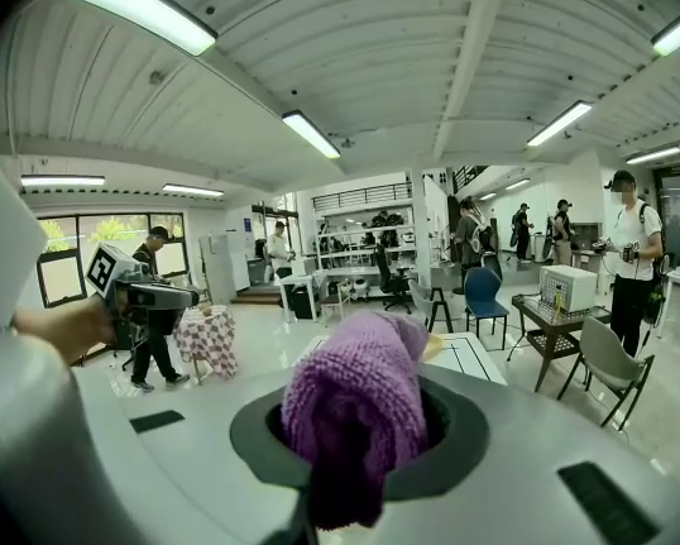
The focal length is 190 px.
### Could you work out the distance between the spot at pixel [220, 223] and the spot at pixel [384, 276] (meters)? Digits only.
5.05

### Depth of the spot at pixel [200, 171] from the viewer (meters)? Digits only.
2.79

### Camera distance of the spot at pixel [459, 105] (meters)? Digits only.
1.50

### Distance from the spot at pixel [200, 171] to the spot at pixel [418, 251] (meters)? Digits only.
4.38

